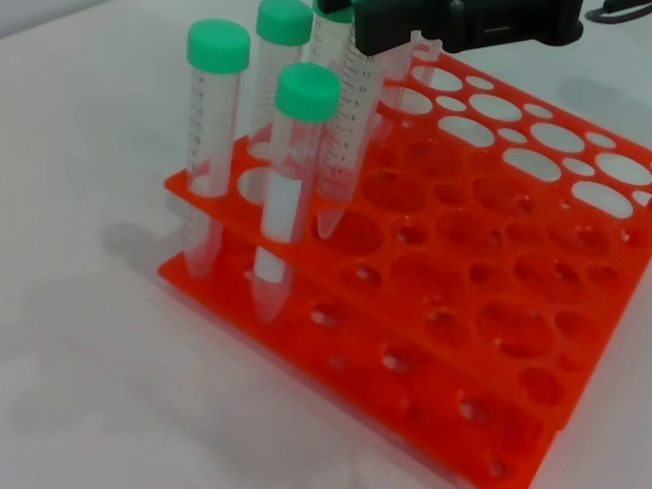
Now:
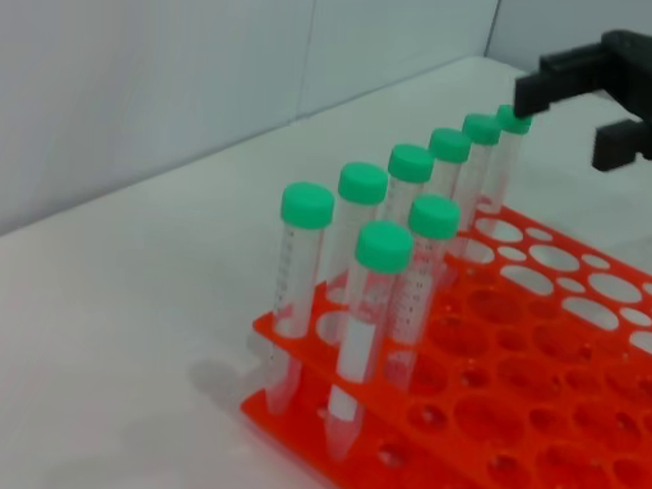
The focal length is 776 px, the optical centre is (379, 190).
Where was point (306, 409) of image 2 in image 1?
[231, 271]
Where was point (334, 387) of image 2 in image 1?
[260, 248]
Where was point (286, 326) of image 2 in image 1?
[203, 184]
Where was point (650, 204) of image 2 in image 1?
[596, 54]
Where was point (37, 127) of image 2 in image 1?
out of view
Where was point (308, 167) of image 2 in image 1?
[232, 13]
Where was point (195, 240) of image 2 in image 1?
[105, 93]
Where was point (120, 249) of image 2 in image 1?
[18, 103]
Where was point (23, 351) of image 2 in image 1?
out of view
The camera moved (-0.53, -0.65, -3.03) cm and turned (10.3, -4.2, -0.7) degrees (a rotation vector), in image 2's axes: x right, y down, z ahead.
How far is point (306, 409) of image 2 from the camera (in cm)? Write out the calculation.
In image 1: (231, 271)
Lens distortion: small
With the camera's turn undone = (231, 271) rotated by (-10.3, 4.2, 0.7) degrees = (283, 413)
Shift in x = 283 - 306 = -23 px
Pixels from centre = 283 - 379 = -96 px
Depth = (focal length * move right - pixels from centre * move ahead) / shift = (776 * (-0.53) - (-96) * (-3.03)) / (-23) = (-411.28 - 290.88) / (-23) = -702.16 / (-23) = 30.5 cm
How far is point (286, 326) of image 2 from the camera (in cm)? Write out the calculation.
In image 1: (203, 184)
Lens distortion: small
With the camera's turn undone = (203, 184) rotated by (-10.3, 4.2, 0.7) degrees = (259, 322)
Shift in x = 259 - 286 = -27 px
Pixels from centre = 259 - 379 = -120 px
Depth = (focal length * move right - pixels from centre * move ahead) / shift = (776 * (-0.53) - (-120) * (-3.03)) / (-27) = (-411.28 - 363.6) / (-27) = -774.88 / (-27) = 28.7 cm
